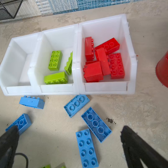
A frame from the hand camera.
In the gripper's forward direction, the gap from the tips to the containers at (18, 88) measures 20.0 centimetres.
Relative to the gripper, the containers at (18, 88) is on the left.
